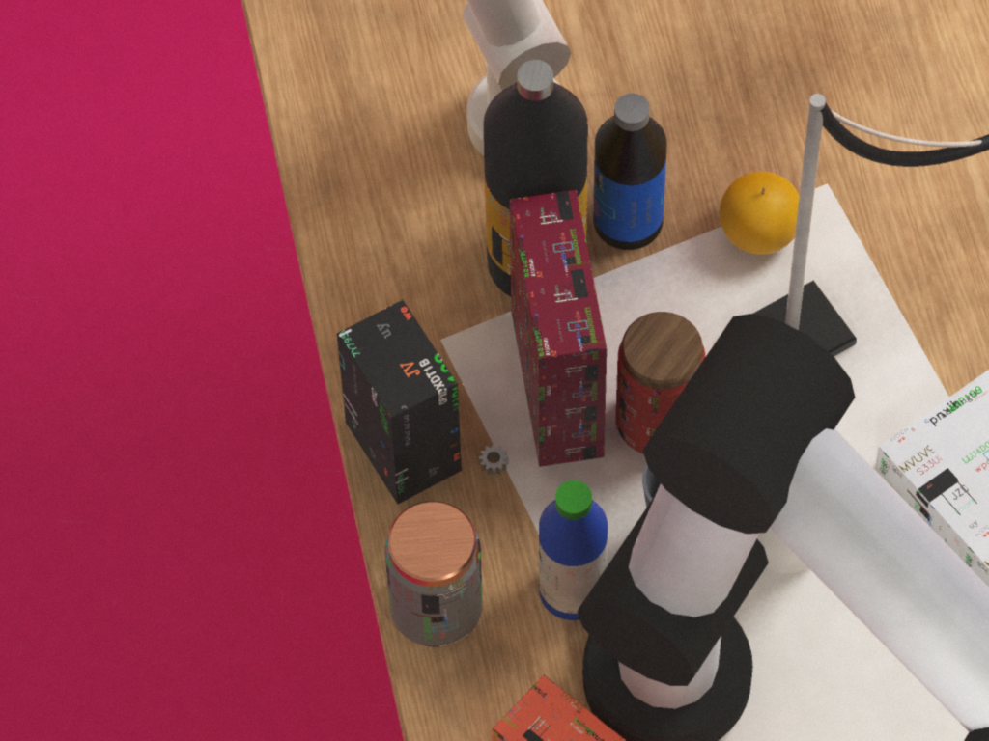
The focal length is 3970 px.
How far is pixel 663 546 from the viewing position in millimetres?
3022

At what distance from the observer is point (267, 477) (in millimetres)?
4428

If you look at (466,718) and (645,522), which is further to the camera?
(466,718)

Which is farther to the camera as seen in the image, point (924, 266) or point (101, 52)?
point (101, 52)

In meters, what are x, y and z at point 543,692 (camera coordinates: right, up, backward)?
(0.040, -0.262, -3.232)

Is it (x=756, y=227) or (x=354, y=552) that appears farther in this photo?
(x=354, y=552)

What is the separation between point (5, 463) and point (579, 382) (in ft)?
4.25

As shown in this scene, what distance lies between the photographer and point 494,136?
10.858ft

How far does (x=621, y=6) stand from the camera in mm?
3655

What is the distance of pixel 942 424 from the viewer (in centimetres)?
341.1

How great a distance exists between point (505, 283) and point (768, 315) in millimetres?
233

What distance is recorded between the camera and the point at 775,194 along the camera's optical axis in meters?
3.48

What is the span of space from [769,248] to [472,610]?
43.8 centimetres

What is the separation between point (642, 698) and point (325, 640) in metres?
1.09

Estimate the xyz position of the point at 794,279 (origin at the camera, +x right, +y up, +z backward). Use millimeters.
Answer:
(256, 78, -3382)

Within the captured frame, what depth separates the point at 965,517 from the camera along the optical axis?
337.0 centimetres

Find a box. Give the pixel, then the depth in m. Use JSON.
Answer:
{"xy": [557, 327], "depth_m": 3.270}

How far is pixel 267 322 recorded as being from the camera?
4.52 metres
